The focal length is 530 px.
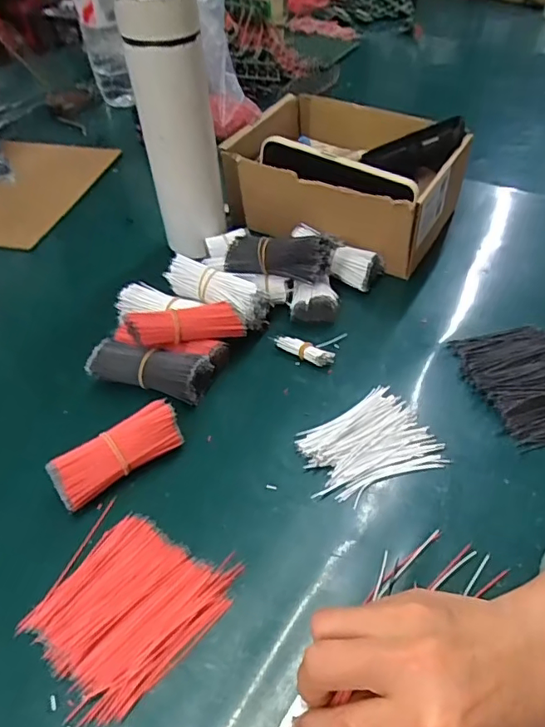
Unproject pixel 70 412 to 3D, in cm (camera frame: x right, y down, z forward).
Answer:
(-15.7, 3.9, 42.3)

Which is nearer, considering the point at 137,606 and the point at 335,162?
the point at 137,606

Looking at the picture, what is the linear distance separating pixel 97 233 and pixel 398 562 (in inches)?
18.66

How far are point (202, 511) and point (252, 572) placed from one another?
0.06 metres

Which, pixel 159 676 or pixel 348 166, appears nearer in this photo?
pixel 159 676

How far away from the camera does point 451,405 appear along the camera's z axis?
40.9 centimetres

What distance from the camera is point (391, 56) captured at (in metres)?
1.04

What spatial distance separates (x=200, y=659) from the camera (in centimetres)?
29.1

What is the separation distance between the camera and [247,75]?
792 mm

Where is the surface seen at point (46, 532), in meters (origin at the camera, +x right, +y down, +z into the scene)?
(-0.148, 0.112, 0.353)

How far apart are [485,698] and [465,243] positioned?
1.531ft

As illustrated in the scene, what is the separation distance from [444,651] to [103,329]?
0.38 metres

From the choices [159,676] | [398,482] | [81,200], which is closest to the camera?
[159,676]

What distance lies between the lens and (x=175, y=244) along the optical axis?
55.8 centimetres

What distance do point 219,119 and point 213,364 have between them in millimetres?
397

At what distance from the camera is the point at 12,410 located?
0.43 meters

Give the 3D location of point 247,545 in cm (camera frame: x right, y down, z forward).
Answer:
(-1.6, 11.9, 33.9)

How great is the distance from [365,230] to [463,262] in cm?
11.9

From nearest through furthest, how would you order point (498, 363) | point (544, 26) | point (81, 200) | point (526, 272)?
point (498, 363) < point (526, 272) < point (81, 200) < point (544, 26)

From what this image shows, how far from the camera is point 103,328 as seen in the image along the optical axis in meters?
0.49

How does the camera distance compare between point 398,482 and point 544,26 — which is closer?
point 398,482

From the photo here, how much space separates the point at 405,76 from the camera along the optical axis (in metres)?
0.89

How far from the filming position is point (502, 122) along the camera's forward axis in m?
0.78
